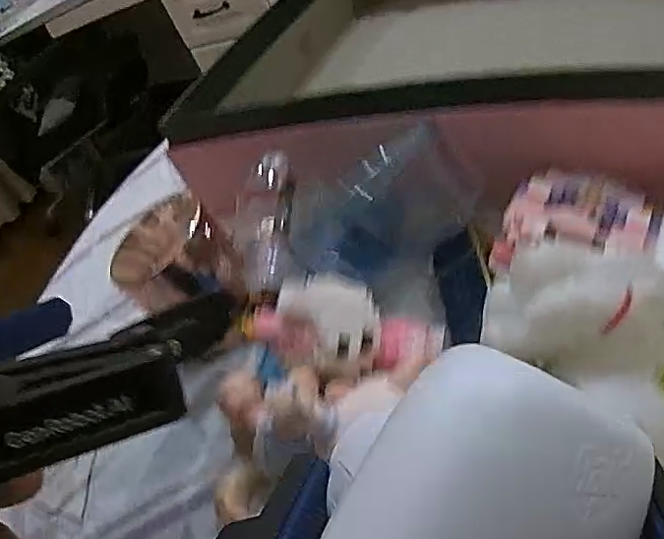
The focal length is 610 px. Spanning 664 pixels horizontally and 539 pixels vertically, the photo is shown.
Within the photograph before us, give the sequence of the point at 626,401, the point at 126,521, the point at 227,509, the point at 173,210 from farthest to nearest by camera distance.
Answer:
the point at 173,210 → the point at 126,521 → the point at 227,509 → the point at 626,401

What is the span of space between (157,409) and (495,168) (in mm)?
150

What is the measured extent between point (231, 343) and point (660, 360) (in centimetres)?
16.2

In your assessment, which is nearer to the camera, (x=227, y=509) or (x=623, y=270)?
(x=623, y=270)

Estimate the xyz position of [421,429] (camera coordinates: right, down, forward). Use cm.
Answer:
(1.2, 2.2, 8.0)

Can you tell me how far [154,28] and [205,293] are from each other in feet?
7.33

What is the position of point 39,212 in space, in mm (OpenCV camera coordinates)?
(-1258, -253, 2370)

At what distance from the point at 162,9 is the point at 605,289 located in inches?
90.31

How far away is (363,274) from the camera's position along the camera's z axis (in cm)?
20.3

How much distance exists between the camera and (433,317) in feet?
0.68

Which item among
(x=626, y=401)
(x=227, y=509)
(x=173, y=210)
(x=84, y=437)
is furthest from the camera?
(x=173, y=210)

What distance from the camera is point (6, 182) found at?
2366mm

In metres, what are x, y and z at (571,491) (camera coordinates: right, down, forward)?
(0.033, 0.032, 0.078)

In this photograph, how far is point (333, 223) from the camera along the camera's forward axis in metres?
0.20

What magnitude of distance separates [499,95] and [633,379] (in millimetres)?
116

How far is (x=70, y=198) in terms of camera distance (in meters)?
2.14

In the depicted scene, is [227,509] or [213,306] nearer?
[227,509]

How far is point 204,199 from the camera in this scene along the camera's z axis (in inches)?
12.45

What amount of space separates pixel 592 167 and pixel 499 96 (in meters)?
0.04

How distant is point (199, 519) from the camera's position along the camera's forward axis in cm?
18.9

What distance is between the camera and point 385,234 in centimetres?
20.0

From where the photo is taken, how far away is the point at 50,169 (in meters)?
2.03

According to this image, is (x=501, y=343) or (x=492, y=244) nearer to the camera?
(x=501, y=343)
